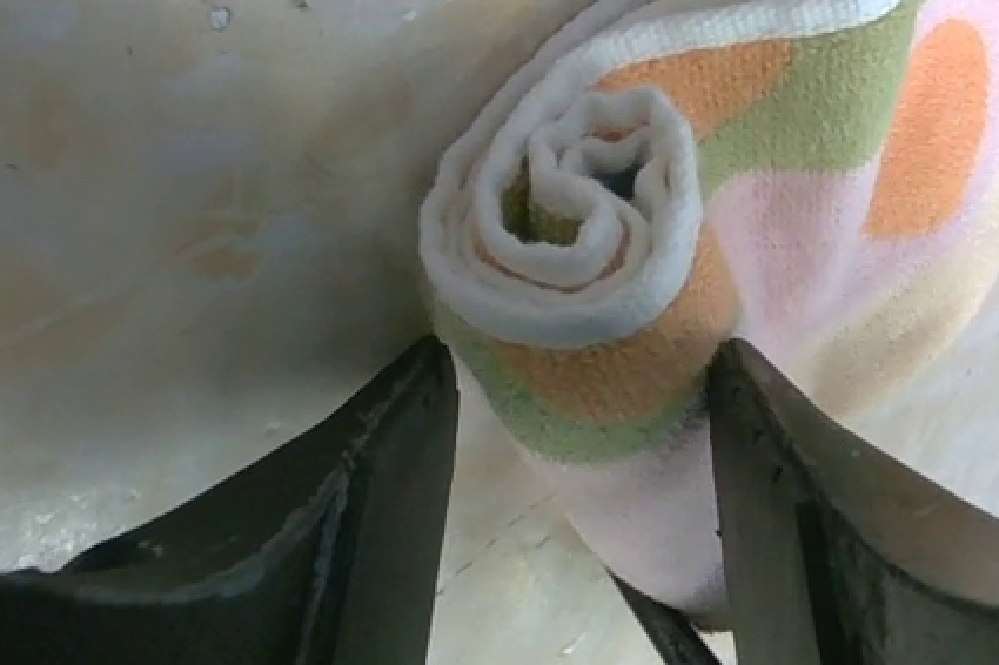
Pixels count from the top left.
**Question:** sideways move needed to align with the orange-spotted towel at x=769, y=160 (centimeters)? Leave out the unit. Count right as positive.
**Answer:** 3

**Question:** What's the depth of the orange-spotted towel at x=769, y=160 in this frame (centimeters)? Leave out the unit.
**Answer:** 16

